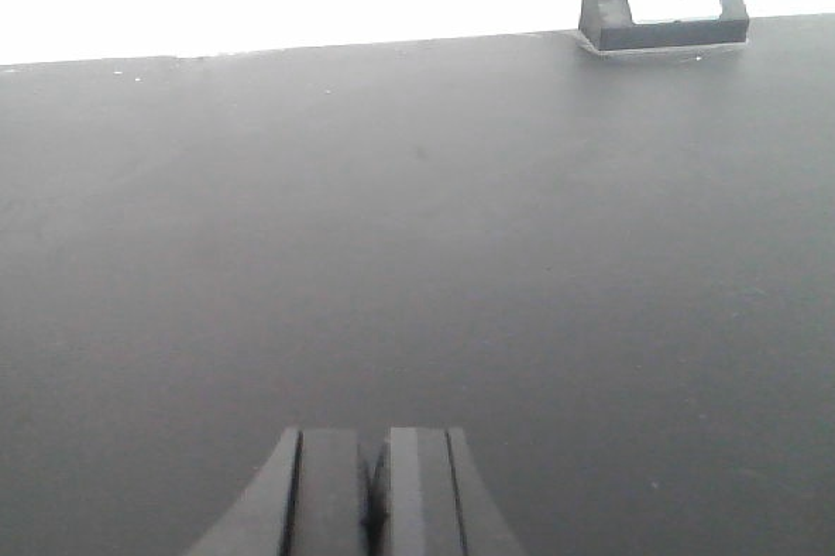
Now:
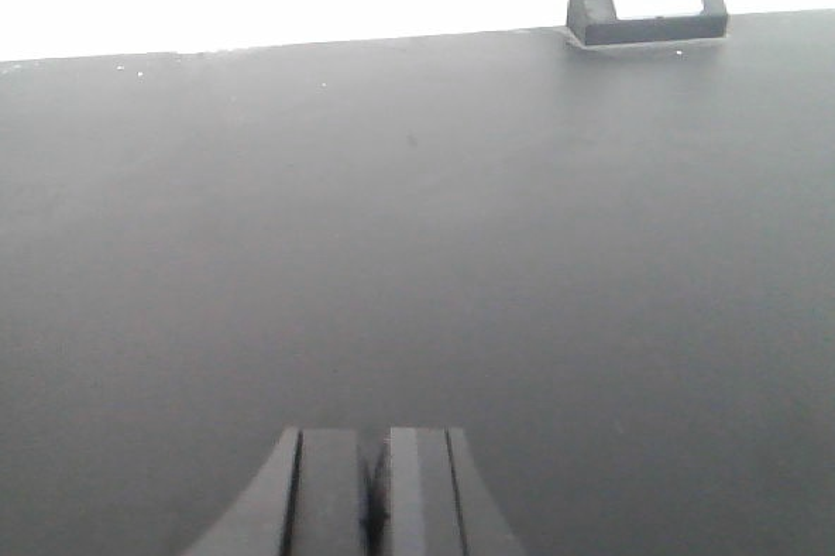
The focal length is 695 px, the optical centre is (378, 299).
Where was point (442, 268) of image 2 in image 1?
[451, 295]
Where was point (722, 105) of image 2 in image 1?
[745, 115]
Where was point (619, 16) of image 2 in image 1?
[635, 19]
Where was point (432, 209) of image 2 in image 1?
[440, 229]
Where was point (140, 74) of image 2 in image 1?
[138, 79]
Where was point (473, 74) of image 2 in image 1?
[482, 80]
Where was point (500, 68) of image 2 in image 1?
[510, 74]
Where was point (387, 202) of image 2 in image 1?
[393, 220]
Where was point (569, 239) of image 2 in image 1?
[587, 263]
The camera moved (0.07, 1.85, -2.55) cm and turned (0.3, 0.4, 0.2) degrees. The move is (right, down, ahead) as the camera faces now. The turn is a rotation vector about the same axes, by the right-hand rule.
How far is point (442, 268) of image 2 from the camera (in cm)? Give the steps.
In image 1: (451, 295)
Lens distortion: small
Corrected for the turn = (451, 295) rotated by (-0.3, -0.4, -0.2) degrees = (446, 298)
Disparity in y = 298 - 268 = 30 px
Pixels from centre = 298 - 299 = -1 px
Depth = (focal length * move down - pixels from centre * move ahead) / disparity = (695 * 1.85 - (-1) * (-2.55)) / 30 = (1285.75 - 2.55) / 30 = 1283.2 / 30 = 42.8 cm
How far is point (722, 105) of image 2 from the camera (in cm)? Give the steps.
In image 1: (745, 115)
Lens distortion: small
Corrected for the turn = (745, 115) rotated by (-0.3, -0.4, -0.2) degrees = (738, 118)
Disparity in x = 738 - 722 = 16 px
Pixels from centre = 738 - 378 = 360 px
Depth = (focal length * move right - pixels from centre * move ahead) / disparity = (695 * 0.07 - 360 * (-2.55)) / 16 = (48.65 - (-918)) / 16 = 966.65 / 16 = 60.4 cm
